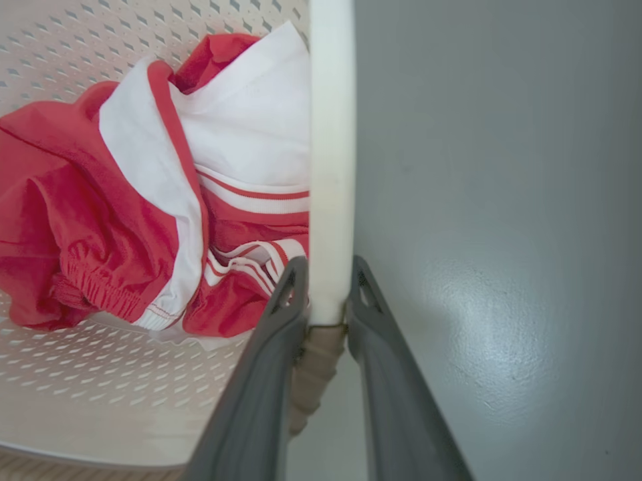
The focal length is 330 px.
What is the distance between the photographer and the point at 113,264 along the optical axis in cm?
19.0

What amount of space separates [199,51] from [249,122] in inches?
2.24

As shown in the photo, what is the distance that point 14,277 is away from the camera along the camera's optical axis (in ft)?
0.64

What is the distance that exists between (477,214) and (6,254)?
0.30 meters

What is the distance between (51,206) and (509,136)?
28.1 cm

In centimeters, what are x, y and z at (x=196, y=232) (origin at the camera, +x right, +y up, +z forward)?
(-7.3, 0.5, 19.2)

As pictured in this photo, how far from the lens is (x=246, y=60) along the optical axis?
18.3cm

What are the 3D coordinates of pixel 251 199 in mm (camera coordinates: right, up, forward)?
(-40, 24, 190)

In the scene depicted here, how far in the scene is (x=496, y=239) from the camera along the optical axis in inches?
8.44

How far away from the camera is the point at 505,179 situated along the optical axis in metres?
0.21

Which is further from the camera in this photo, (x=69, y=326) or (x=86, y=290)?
(x=69, y=326)

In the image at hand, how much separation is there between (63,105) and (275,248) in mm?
155

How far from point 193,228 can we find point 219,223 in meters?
0.02

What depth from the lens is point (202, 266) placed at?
0.20m

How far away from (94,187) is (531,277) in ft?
0.92

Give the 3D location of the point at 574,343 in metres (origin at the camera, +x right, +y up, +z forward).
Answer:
(0.157, -0.064, 0.201)

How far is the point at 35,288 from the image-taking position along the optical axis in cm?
20.4

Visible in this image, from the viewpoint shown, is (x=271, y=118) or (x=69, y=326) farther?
(x=69, y=326)

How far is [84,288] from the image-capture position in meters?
0.19

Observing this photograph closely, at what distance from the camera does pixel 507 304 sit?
0.21 meters
